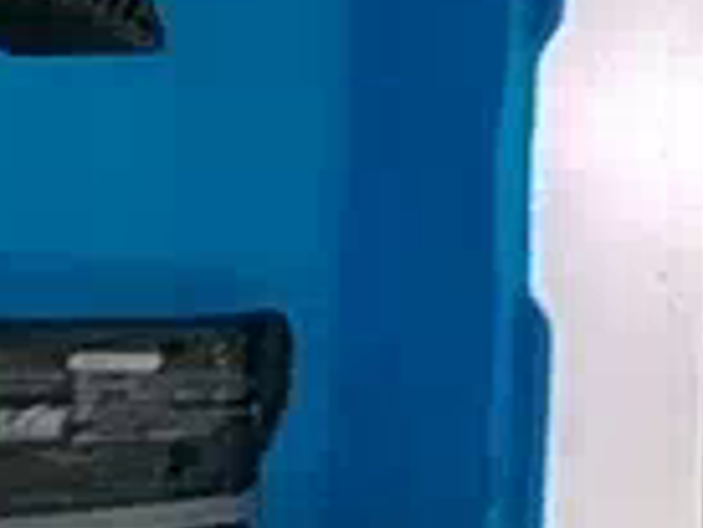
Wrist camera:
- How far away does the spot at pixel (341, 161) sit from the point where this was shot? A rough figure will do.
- 36 cm.
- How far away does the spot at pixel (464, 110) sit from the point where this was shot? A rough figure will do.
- 33 cm.
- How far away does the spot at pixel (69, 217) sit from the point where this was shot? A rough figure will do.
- 31 cm.
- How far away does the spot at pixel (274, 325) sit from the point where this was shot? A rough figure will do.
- 32 cm.
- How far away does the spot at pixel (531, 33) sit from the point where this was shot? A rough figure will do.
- 32 cm.
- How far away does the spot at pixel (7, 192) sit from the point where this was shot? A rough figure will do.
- 30 cm.
